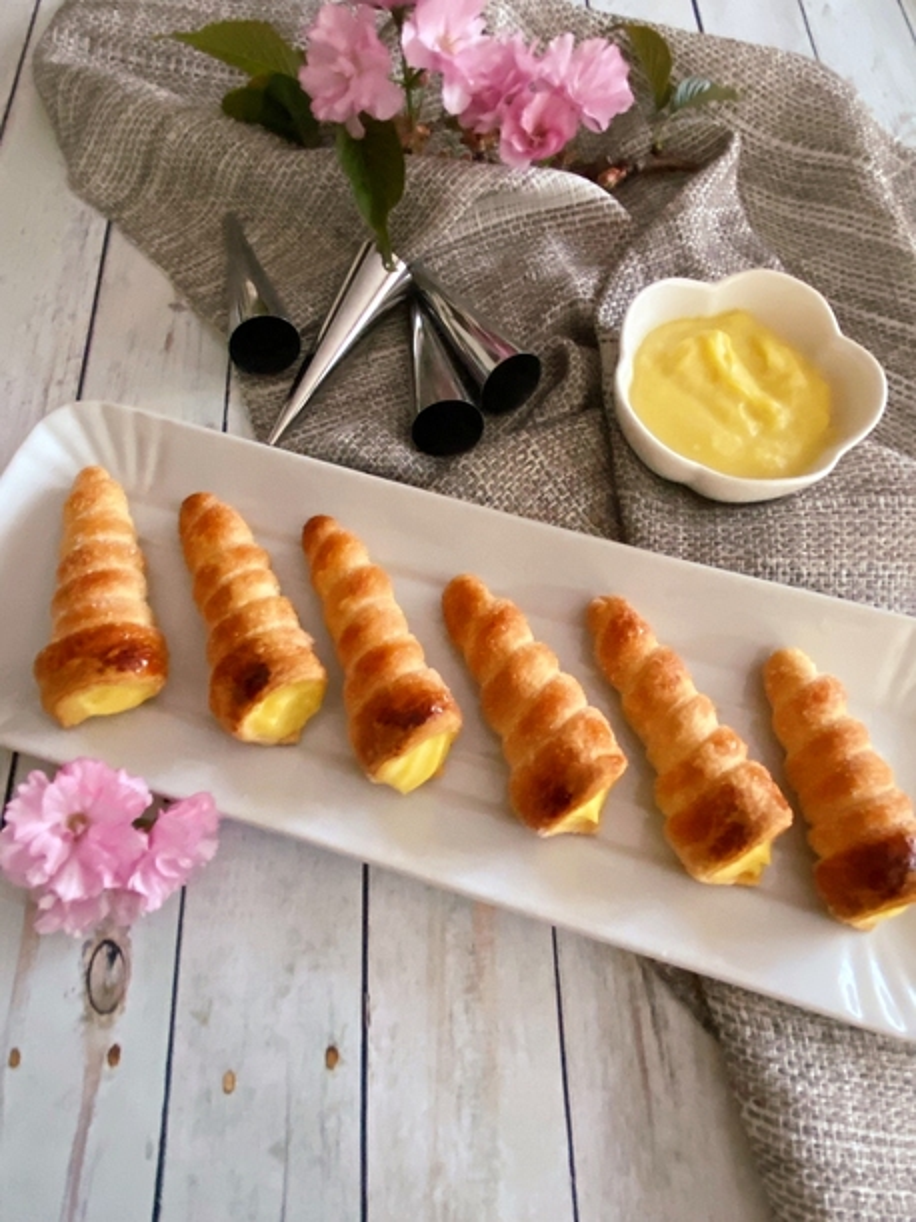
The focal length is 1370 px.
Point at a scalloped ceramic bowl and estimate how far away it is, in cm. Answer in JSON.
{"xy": [789, 325], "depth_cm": 52.8}
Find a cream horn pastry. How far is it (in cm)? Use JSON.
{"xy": [689, 755], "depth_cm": 44.3}
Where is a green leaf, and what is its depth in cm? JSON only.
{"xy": [375, 175], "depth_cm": 50.1}
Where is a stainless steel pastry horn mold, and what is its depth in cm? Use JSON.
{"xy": [345, 327], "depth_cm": 53.4}
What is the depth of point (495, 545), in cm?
49.3
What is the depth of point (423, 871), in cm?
43.3
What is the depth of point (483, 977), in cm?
43.7
